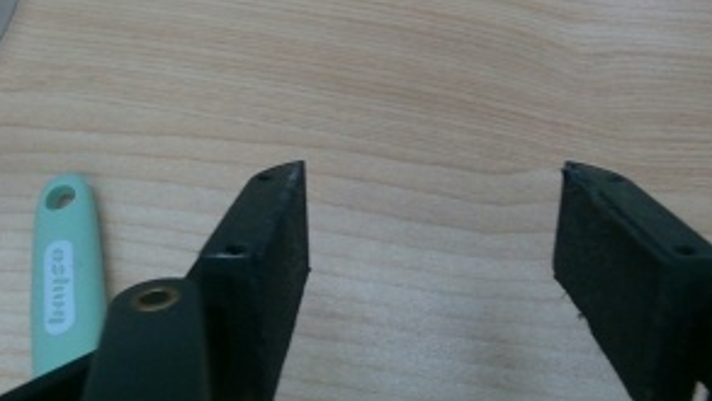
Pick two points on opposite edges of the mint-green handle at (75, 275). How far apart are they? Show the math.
Real size ≈ 1.7 cm
Endpoints: (32, 275), (103, 275)
Size in pixels = 103 − 32 = 71 px
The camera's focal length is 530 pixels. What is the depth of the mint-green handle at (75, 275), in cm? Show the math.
Depth = focal length × real size ÷ size in pixels = 530 × 1.7 ÷ 71 = 12.7 cm
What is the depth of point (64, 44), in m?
0.181
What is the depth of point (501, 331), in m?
0.137
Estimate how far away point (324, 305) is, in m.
0.140
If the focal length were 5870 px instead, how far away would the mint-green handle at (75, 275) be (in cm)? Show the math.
Depth = focal length × real size ÷ size in pixels = 5870 × 1.7 ÷ 71 = 140.5 cm
